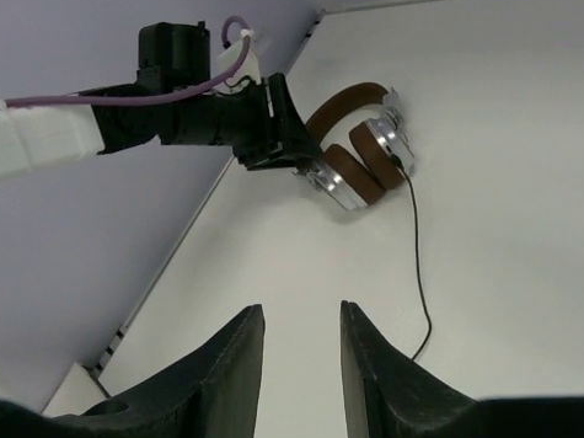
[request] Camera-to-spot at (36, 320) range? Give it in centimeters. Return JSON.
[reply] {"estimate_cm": 73.5}
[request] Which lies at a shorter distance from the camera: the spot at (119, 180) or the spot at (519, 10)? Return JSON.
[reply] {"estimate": "spot at (519, 10)"}
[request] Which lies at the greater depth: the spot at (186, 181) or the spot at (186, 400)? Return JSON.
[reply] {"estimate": "spot at (186, 181)"}
